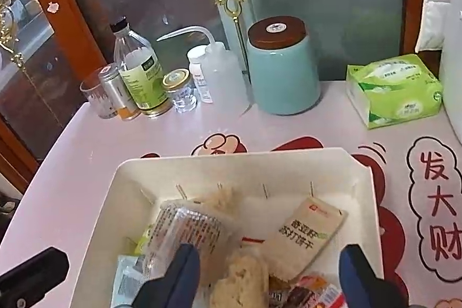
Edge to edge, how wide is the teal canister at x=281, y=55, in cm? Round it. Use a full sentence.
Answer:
A gripper closing on the teal canister at x=281, y=55 needs an opening of about 10 centimetres.
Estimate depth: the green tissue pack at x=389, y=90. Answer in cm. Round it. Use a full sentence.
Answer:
In camera coordinates, the green tissue pack at x=389, y=90 has a depth of 43 centimetres.
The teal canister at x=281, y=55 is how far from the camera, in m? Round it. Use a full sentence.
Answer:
Seen from the camera, the teal canister at x=281, y=55 lies at a depth of 0.44 metres.
